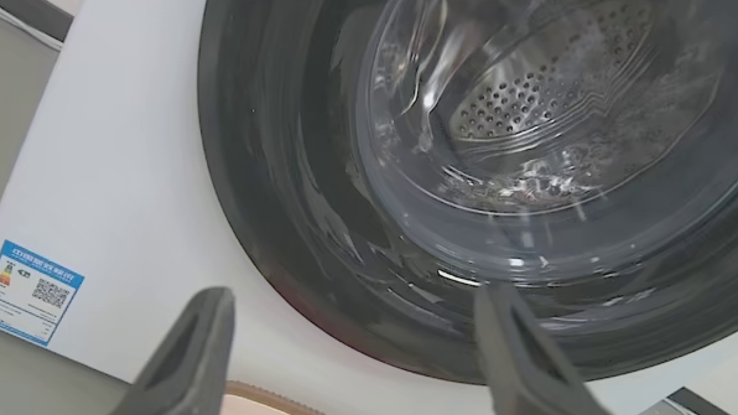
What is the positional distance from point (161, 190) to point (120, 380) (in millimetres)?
260

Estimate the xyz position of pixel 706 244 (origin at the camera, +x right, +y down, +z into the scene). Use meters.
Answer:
(0.286, 0.032, 0.519)

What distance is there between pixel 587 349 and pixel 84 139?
449 mm

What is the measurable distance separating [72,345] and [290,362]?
20.1 cm

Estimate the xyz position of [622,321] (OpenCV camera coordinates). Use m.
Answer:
(0.227, 0.103, 0.545)

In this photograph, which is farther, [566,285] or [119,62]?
[566,285]

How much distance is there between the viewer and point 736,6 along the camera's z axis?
441 mm

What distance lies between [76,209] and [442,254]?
0.969 feet

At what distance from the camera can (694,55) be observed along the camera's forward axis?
1.545ft

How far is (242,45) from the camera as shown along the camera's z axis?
0.376m

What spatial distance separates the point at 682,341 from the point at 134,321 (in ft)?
1.609

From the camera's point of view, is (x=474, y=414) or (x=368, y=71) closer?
(x=368, y=71)

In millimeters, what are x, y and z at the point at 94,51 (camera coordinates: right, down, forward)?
(-176, -100, 396)

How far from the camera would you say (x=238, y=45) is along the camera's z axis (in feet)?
1.230

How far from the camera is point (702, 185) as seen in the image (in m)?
0.518

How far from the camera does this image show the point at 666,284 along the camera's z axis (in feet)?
1.745

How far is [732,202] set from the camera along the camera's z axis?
51.0cm

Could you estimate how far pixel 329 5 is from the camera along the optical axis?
0.389m

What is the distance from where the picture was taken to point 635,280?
541 millimetres

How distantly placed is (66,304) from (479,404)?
0.407 m

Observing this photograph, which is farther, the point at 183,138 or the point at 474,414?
the point at 474,414
